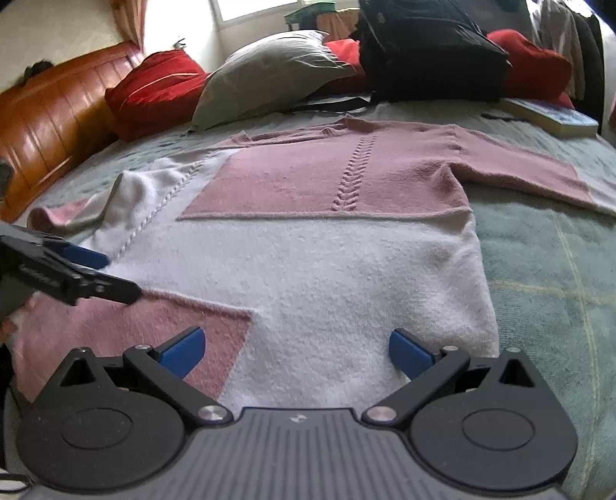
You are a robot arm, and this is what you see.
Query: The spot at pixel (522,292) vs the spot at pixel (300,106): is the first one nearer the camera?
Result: Yes
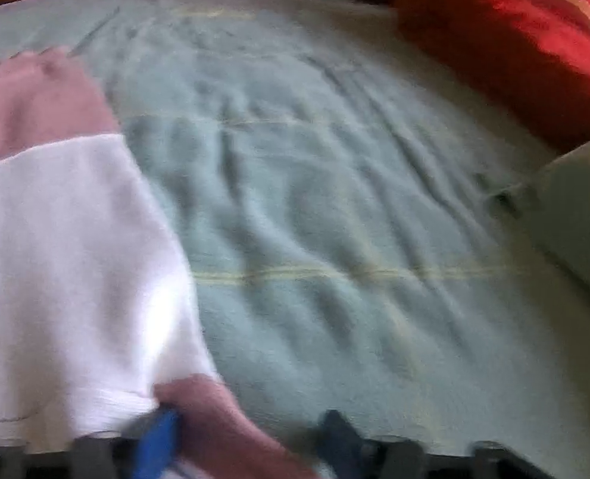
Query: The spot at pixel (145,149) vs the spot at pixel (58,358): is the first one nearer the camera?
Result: No
